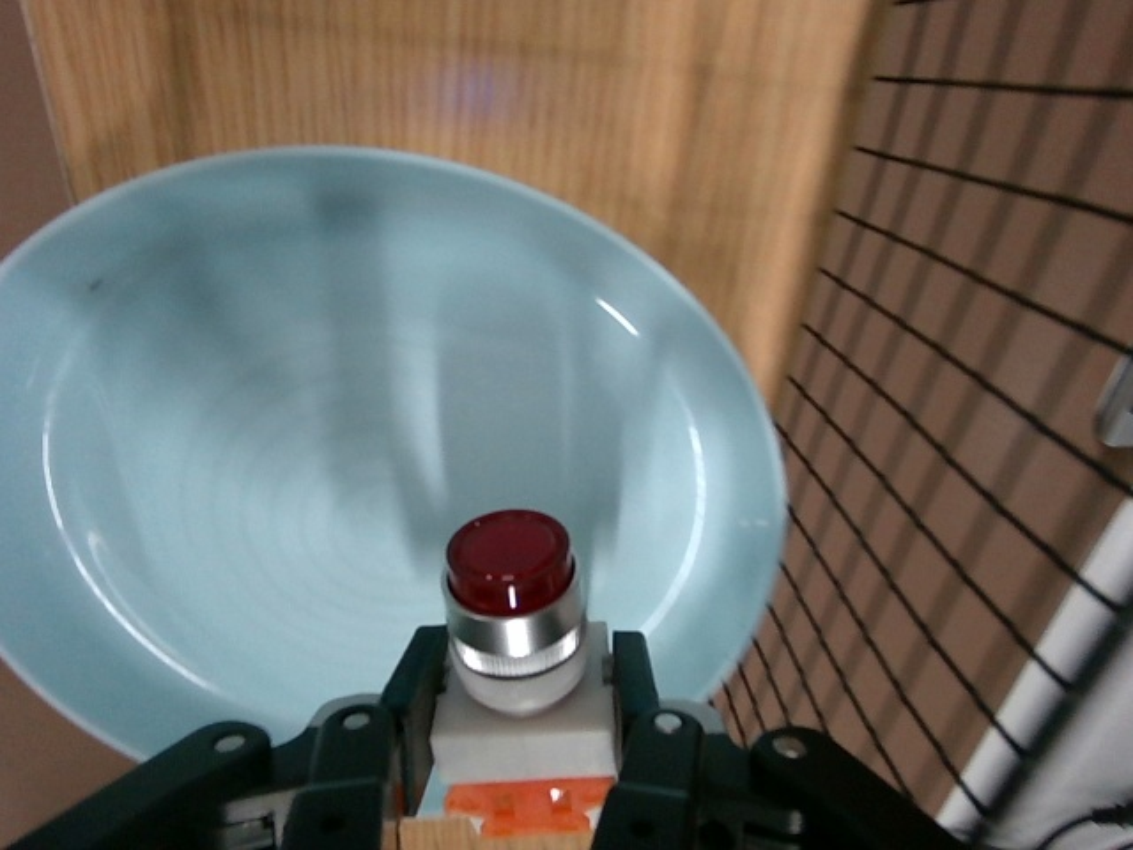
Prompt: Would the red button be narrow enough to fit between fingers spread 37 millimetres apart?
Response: Yes.

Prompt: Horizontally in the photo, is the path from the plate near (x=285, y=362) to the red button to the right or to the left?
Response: right

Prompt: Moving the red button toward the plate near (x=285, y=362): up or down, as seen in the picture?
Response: up

